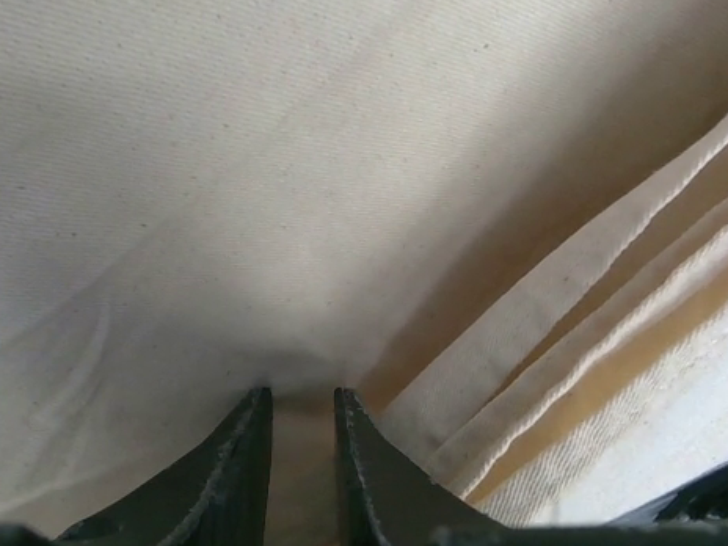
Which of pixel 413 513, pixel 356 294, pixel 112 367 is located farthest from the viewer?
pixel 356 294

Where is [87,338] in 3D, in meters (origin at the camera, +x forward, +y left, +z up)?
(0.113, 0.053, -0.012)

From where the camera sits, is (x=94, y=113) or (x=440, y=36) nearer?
(x=94, y=113)

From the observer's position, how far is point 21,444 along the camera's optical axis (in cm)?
12.2

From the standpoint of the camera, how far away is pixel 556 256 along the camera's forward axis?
154 millimetres

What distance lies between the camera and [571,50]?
126mm

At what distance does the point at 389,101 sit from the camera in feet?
0.367

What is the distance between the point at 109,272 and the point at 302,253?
0.126 ft

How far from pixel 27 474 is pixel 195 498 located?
0.234ft

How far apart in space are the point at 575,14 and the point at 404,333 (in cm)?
8.3

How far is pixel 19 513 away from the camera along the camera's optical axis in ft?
0.445

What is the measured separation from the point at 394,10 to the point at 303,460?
0.123 meters

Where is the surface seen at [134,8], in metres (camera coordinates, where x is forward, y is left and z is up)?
(0.080, 0.030, 0.035)

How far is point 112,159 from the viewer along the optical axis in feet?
0.303

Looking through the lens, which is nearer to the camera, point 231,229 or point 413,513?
point 413,513

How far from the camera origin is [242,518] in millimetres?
83

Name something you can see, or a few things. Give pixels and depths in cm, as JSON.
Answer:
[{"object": "cloth", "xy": [218, 148], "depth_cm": 10.1}]

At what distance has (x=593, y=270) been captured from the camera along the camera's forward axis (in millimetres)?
151
